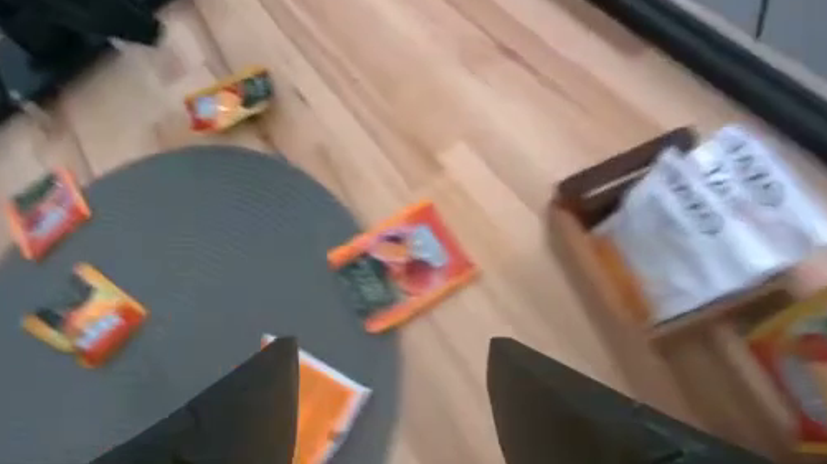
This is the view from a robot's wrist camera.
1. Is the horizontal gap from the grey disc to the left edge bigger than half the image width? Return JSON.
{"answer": "no"}
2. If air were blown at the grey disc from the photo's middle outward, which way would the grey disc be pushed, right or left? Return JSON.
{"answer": "left"}
